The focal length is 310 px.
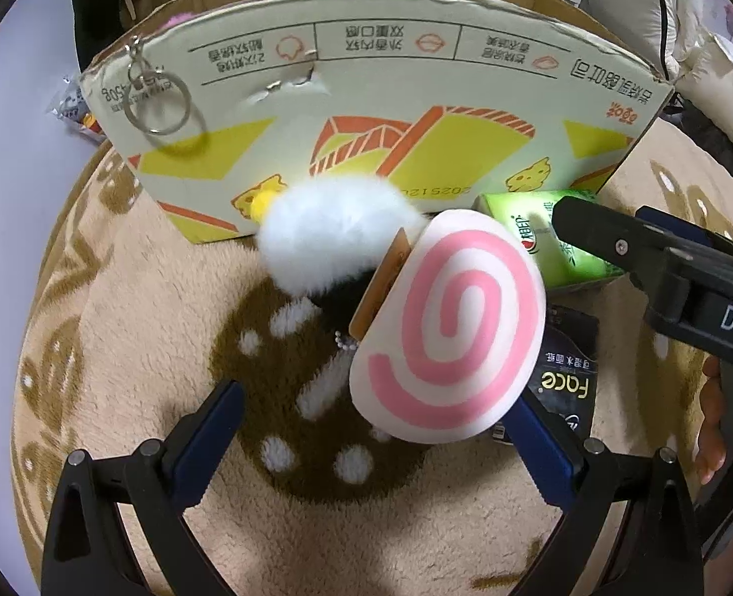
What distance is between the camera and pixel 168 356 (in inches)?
5.15

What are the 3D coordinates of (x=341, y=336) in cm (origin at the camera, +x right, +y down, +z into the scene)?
(-1.1, 1.6, 12.9)

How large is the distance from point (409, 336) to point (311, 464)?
7.6cm

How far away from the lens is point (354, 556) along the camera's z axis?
4.03 inches

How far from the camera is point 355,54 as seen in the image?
0.067 meters

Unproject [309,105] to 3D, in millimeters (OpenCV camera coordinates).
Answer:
(-18, -61, 83)

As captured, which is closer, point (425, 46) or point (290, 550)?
point (425, 46)

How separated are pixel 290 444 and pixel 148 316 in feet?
0.342

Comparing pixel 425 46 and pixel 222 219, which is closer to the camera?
pixel 425 46

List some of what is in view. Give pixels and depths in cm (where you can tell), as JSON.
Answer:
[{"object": "pink spiral", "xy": [451, 327], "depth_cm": 8.8}, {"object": "black tissue pack", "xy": [570, 377], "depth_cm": 10.9}, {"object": "metal key ring", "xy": [157, 103]}, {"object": "green tissue pack", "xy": [541, 237], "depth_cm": 12.3}, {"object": "cardboard box", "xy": [376, 93], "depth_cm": 8.2}, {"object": "white fluffy pompom", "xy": [326, 232], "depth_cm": 9.9}]

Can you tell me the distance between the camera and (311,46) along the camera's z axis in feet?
0.204

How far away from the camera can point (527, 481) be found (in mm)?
112

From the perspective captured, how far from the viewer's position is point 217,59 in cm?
5.8

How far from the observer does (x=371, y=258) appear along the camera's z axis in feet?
0.328

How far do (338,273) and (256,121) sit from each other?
0.194ft

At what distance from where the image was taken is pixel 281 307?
140 millimetres

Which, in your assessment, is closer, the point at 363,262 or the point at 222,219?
the point at 363,262

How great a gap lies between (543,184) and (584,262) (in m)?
0.047
